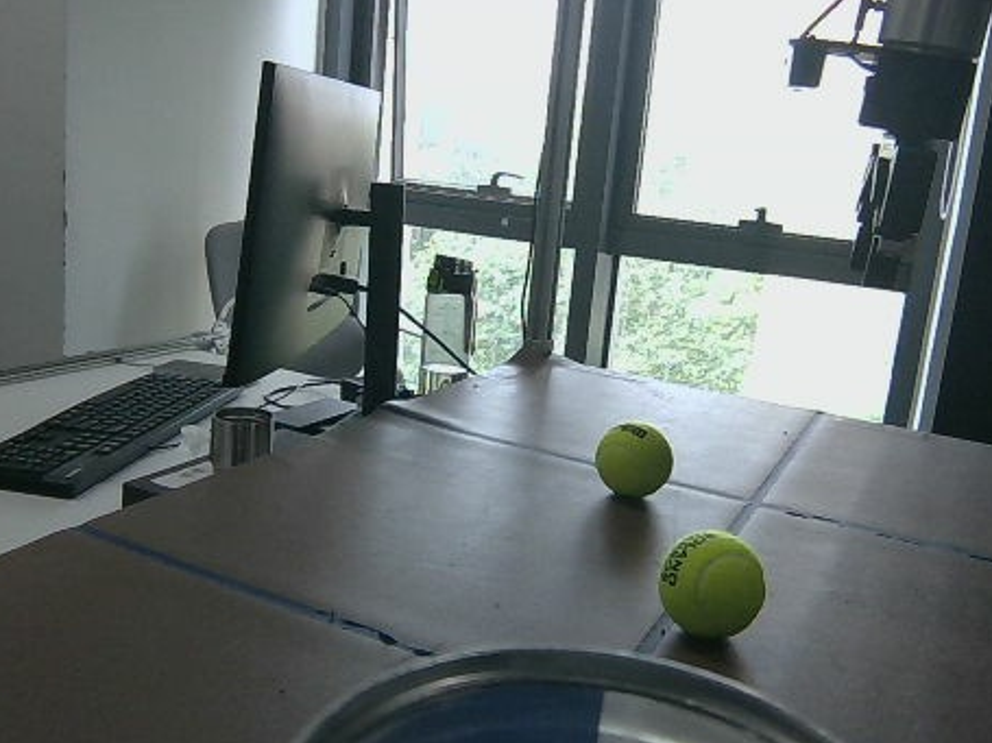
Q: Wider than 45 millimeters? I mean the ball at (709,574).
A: Yep.
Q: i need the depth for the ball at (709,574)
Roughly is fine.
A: 63 centimeters.
